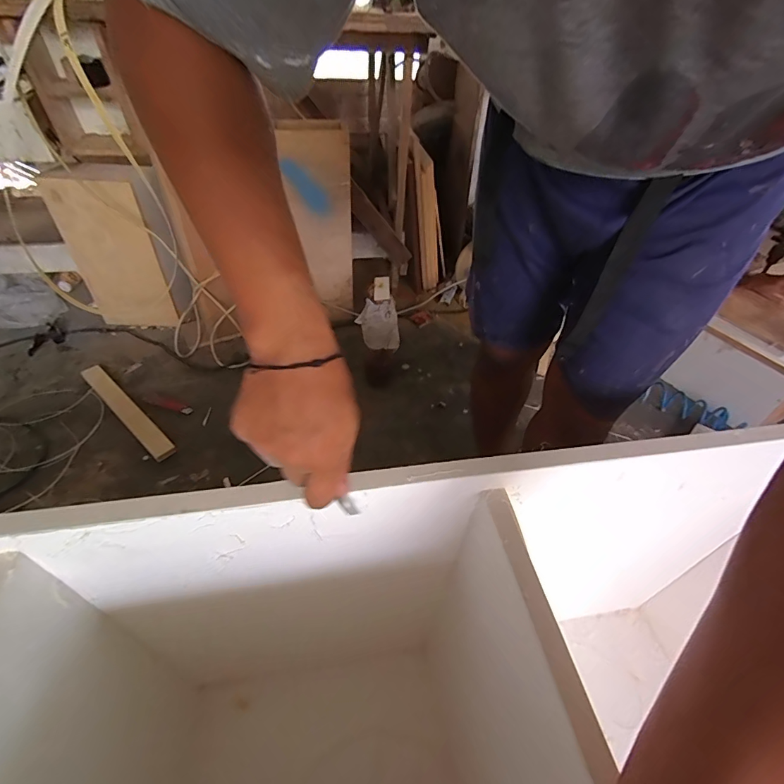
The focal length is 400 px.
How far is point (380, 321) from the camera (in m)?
1.080
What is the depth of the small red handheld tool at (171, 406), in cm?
117.9
